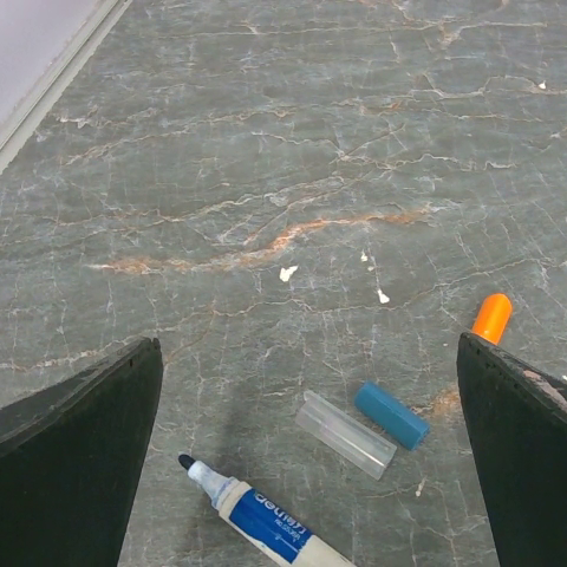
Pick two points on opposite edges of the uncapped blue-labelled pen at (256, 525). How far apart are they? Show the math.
True size ≈ 1.4 cm
Edge pixels: (246, 538), (273, 504)
Size in pixels = √((273 − 246)² + (538 − 504)²) = 43 px
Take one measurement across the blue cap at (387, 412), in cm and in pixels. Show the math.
True size ≈ 3.1 cm
Edge pixels: (358, 389), (422, 441)
Size in pixels = √((422 − 358)² + (441 − 389)²) = 82 px
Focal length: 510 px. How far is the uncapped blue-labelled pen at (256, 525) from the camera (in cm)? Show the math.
Depth = focal length × true size ÷ size in pixels = 510 × 1.4 ÷ 43 = 16.6 cm
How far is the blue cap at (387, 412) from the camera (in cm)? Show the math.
Depth = focal length × true size ÷ size in pixels = 510 × 3.1 ÷ 82 = 19.3 cm
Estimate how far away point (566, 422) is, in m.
0.09
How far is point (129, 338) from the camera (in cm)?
23.3
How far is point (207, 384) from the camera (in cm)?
21.9
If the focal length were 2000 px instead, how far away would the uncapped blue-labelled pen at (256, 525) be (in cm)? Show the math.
Depth = focal length × true size ÷ size in pixels = 2000 × 1.4 ÷ 43 = 65.1 cm
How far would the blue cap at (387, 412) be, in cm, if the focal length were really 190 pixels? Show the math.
Depth = focal length × true size ÷ size in pixels = 190 × 3.1 ÷ 82 = 7.2 cm
